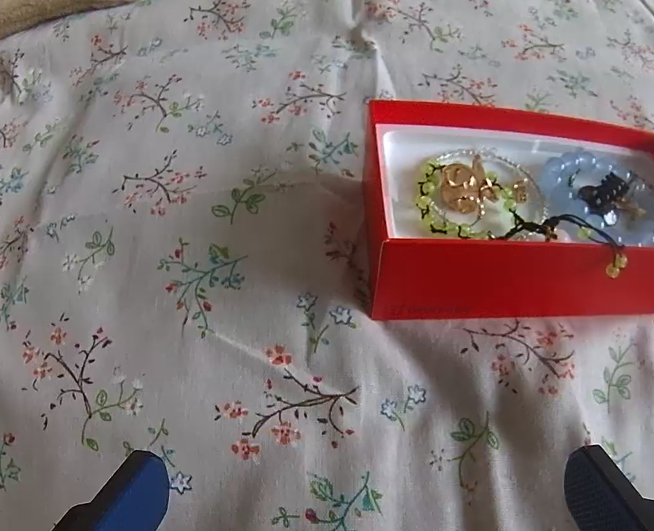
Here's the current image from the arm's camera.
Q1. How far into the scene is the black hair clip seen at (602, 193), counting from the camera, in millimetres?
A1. Looks like 202 millimetres.

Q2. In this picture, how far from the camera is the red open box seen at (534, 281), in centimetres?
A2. The depth is 18.9 centimetres.

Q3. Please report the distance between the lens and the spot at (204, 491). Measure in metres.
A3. 0.171 metres from the camera.

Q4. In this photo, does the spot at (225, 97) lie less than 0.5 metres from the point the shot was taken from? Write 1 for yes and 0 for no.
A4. 1

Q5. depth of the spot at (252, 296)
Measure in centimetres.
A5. I'd estimate 22.0 centimetres.

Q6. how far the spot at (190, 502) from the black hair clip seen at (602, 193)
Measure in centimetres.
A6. It's about 23.8 centimetres.

